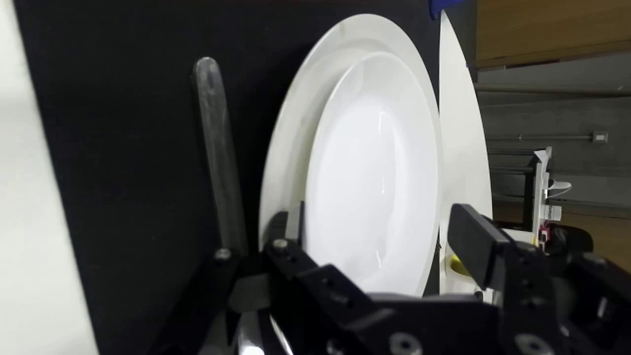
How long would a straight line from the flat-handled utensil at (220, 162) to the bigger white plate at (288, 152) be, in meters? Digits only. 0.03
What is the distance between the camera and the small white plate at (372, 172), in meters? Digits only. 0.26
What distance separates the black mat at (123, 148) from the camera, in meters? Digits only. 0.12
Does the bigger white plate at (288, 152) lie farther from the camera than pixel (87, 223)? Yep.
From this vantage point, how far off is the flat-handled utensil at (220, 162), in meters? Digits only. 0.16
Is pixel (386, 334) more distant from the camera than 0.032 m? Yep.
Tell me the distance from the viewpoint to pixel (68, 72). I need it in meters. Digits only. 0.11
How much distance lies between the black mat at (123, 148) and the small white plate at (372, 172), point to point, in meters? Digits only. 0.18
